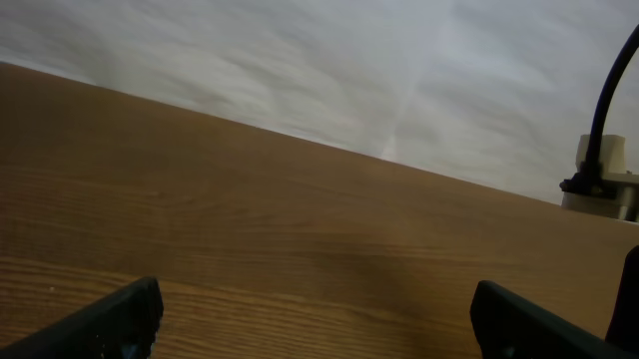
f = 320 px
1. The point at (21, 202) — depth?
The distance between the lens and the point at (21, 202) is 305 millimetres.
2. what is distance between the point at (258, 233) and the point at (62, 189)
The distance from the point at (258, 233) to the point at (62, 189) is 208 millimetres.
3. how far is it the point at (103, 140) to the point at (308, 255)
The point at (308, 255) lies at a distance from the point at (103, 140) of about 315 millimetres.
